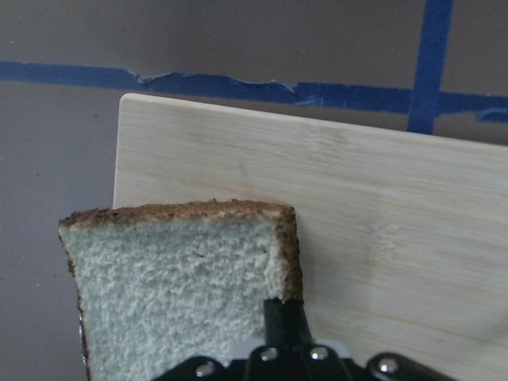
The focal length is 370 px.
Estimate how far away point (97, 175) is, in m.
0.195
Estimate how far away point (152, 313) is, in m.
0.162
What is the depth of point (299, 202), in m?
0.155
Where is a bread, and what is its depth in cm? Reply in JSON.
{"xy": [175, 279], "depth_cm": 15.8}
